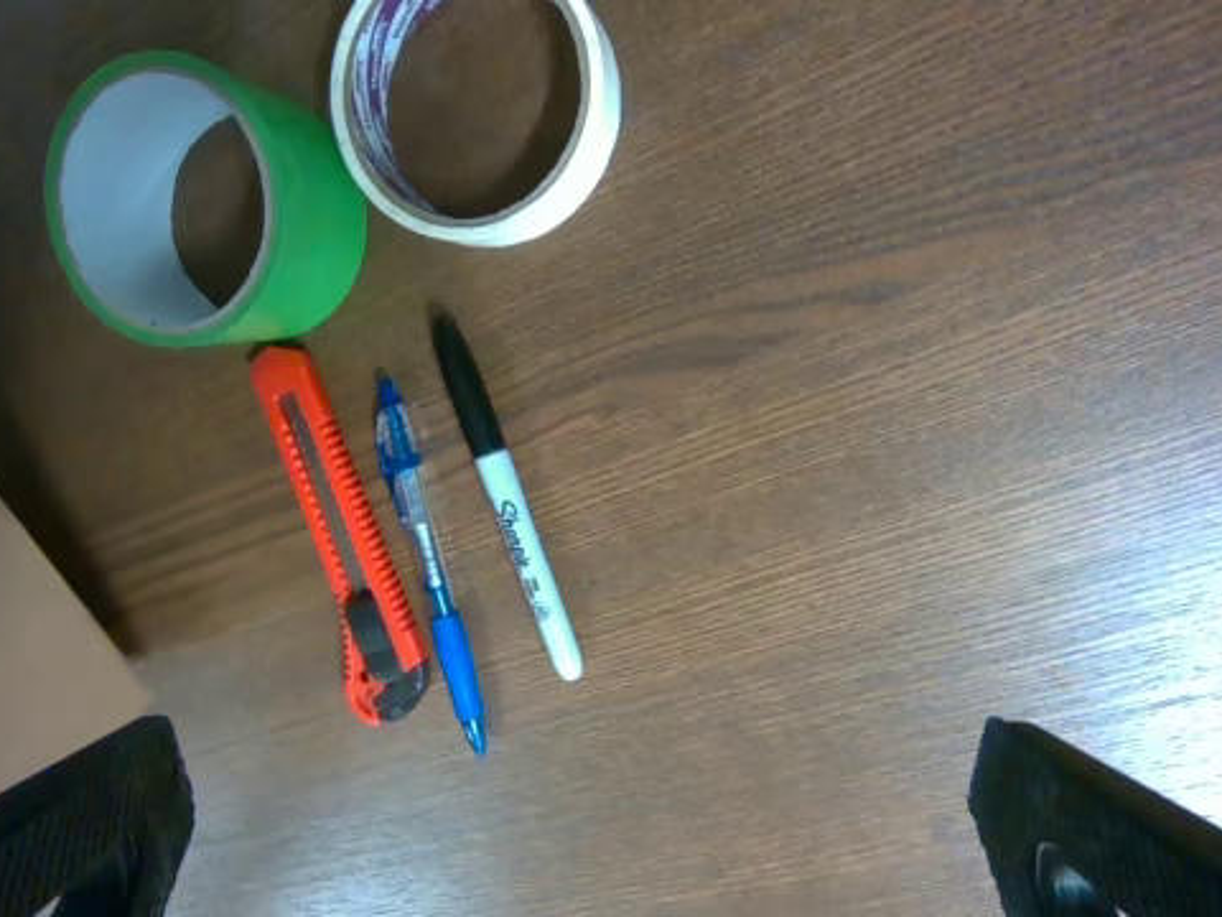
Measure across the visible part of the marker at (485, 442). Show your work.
True size ~ 13.9 cm
Opposite edges: (438, 315), (574, 679)
Apparent size = sqrt((574 - 438)**2 + (679 - 315)**2) = 389 px
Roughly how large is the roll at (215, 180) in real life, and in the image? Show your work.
True size ~ 8.9 cm
Opposite edges: (142, 339), (258, 87)
Apparent size = sqrt((258 - 142)**2 + (339 - 87)**2) = 277 px
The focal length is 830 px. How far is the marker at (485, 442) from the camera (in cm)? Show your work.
Depth = focal length * true size / apparent size = 830 * 13.9 / 389 = 29.7 cm
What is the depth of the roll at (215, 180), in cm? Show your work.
Depth = focal length * true size / apparent size = 830 * 8.9 / 277 = 26.7 cm
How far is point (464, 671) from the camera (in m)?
0.31
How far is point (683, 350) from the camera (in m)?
0.28
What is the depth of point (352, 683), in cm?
32.2
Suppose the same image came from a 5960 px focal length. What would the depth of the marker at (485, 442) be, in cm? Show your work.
Depth = focal length * true size / apparent size = 5960 * 13.9 / 389 = 213.0 cm
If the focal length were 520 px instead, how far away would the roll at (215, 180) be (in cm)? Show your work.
Depth = focal length * true size / apparent size = 520 * 8.9 / 277 = 16.7 cm
